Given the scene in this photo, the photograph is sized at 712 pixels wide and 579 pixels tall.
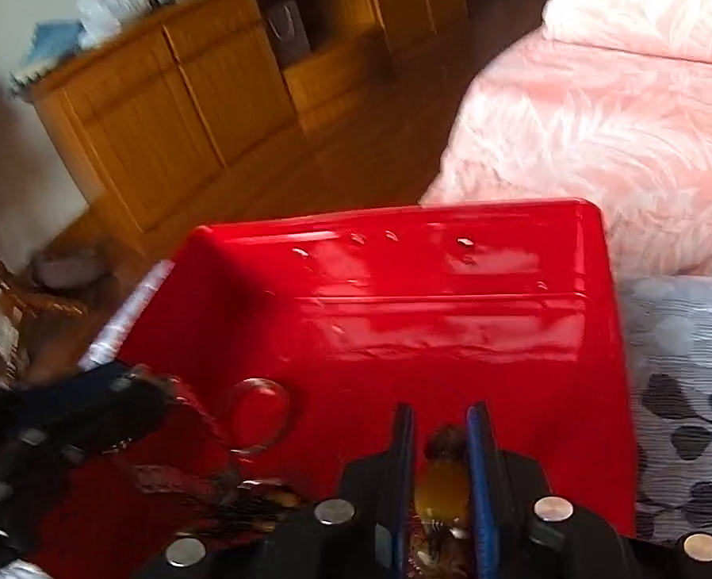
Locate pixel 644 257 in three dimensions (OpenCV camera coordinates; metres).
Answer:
(0.365, -0.042, 0.545)

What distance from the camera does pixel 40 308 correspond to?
1.332 metres

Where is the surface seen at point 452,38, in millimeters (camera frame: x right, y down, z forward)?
(477, -1365, 2363)

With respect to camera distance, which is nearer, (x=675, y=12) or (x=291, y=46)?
(x=675, y=12)

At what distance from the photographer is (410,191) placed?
1.380 m

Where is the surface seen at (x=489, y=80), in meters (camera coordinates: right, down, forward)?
(0.188, -0.310, 0.654)

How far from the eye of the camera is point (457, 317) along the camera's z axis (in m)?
0.278

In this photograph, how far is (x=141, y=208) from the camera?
1485 millimetres

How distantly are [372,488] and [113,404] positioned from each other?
9.5 centimetres

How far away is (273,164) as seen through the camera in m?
1.755

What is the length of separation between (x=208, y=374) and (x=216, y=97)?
1.494 m

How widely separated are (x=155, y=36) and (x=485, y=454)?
163.1 cm

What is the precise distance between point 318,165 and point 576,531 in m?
1.657

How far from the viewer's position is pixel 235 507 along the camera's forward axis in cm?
21.8

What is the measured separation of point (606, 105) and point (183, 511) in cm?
62.3

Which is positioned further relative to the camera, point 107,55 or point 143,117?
point 143,117

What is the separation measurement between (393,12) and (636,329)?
7.386 ft

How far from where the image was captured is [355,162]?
5.222 ft

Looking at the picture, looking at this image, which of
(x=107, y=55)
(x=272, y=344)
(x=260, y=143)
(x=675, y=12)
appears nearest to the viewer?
(x=272, y=344)

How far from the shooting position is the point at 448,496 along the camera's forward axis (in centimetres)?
10.7

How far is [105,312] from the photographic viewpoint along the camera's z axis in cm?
142.5

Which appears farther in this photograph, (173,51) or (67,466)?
(173,51)

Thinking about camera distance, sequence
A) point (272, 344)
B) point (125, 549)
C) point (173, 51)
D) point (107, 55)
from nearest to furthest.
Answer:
point (125, 549)
point (272, 344)
point (107, 55)
point (173, 51)
